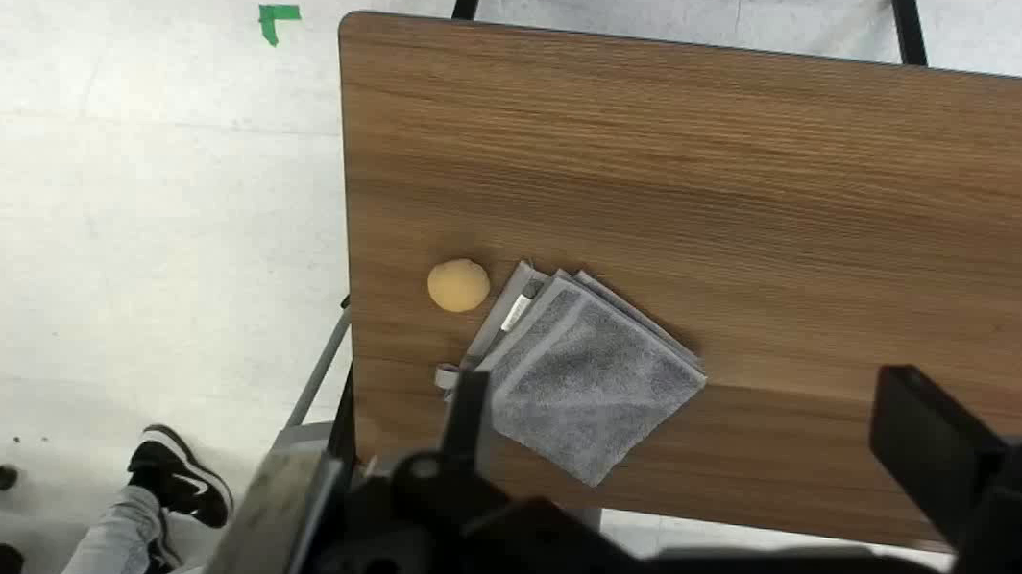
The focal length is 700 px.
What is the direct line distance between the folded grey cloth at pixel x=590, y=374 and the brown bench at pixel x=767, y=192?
0.223 metres
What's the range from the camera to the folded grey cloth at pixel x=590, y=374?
0.647 metres
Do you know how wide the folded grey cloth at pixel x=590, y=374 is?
0.165 metres
